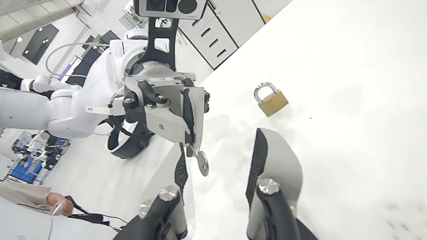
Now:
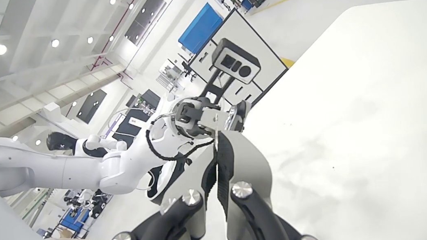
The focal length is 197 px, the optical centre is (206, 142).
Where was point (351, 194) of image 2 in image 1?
[324, 140]
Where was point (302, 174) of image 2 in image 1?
[276, 121]
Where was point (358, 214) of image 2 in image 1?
[329, 159]
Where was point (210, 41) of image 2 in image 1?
out of view
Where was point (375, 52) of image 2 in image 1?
[366, 1]
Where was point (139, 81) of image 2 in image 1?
[99, 19]
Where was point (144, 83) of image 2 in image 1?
[104, 23]
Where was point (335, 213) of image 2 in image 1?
[306, 158]
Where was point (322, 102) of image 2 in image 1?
[304, 49]
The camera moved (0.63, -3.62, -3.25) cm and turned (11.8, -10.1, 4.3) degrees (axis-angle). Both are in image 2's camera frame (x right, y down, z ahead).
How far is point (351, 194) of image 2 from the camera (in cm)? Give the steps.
Match in image 1: (324, 140)
Lens distortion: too large to triangulate
Estimated depth ≈ 25.2 cm
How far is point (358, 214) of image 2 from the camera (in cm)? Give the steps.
Match in image 1: (329, 159)
Lens distortion: too large to triangulate
Estimated depth ≈ 23.1 cm
